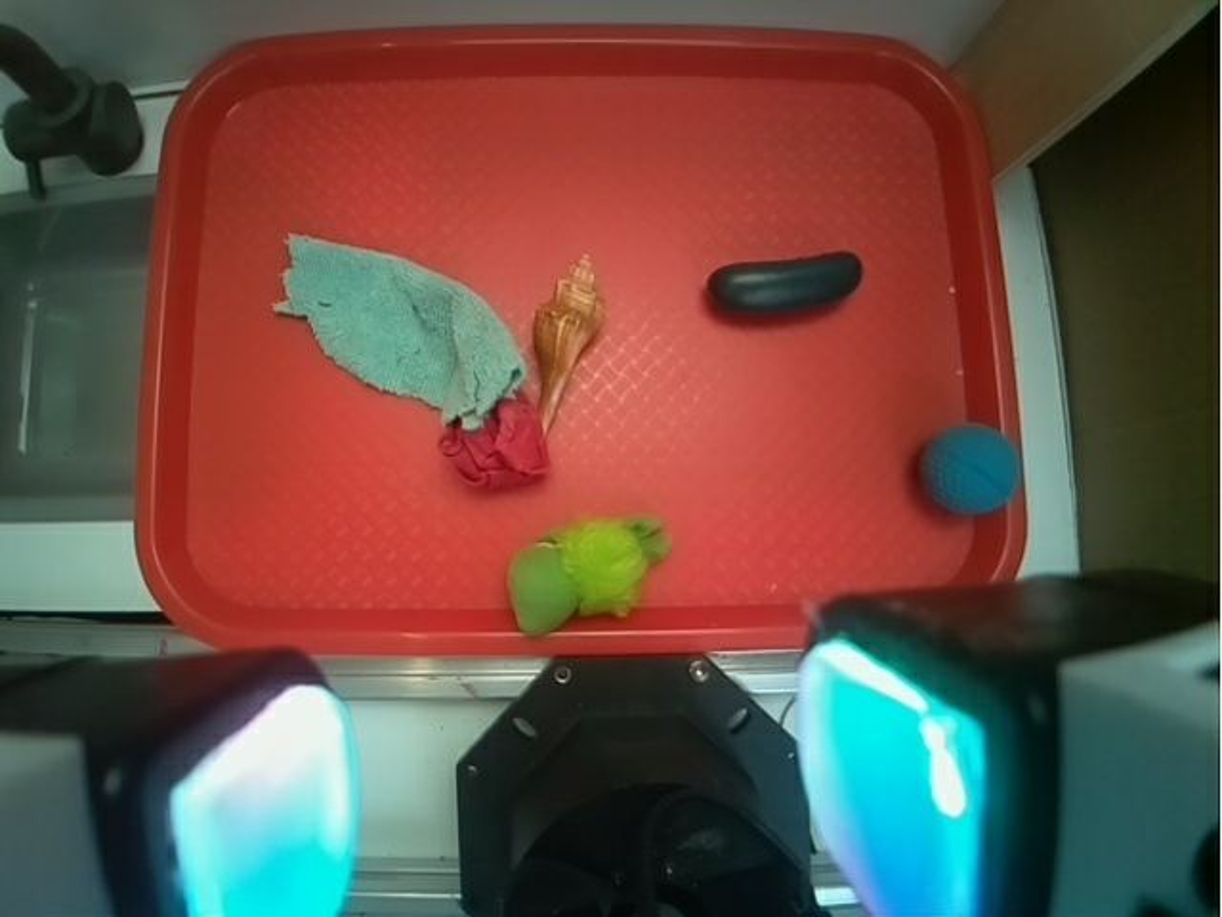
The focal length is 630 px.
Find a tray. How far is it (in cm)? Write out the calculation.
Location: (573, 77)
Edges: (146, 340), (1009, 340)
Span in pixels = 1009 - 146 = 863 px
True span ~ 40.2 cm
Distance from the camera = focal length * true span / span in pixels = 630 * 40.2 / 863 = 29.3 cm
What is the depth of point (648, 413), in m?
0.295
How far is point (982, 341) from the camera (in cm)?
28.9
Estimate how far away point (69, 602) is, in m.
0.290
